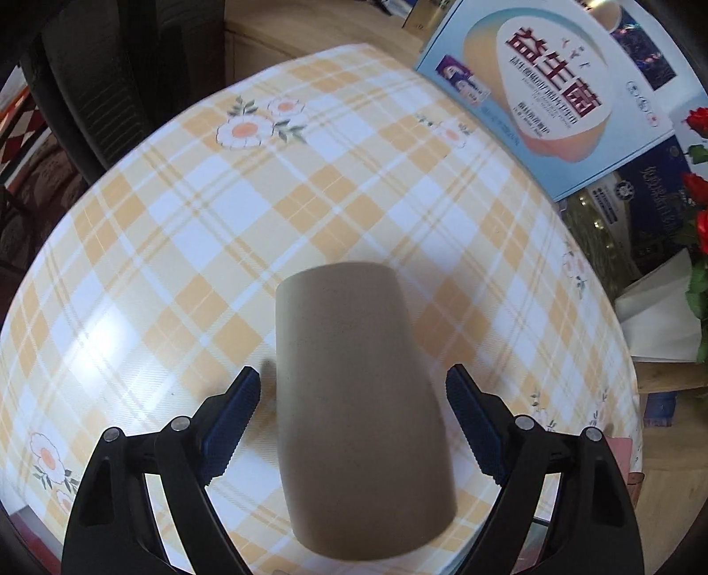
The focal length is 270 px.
Does the surface at 270,431 lie farther from the camera than the surface at 313,344? True or false?
True.

Does the surface at 471,264 lie farther from the camera than the surface at 541,147? True or false?
False.

Does the surface at 349,94 lie farther from the camera than the surface at 253,381? True or false?
True.

How far away does the surface at 570,364 sit from the point where this was shot (cm)? Number only.
19.7

How far is the surface at 541,147 away from the surface at 570,364 (cm)? Number only.
26.0

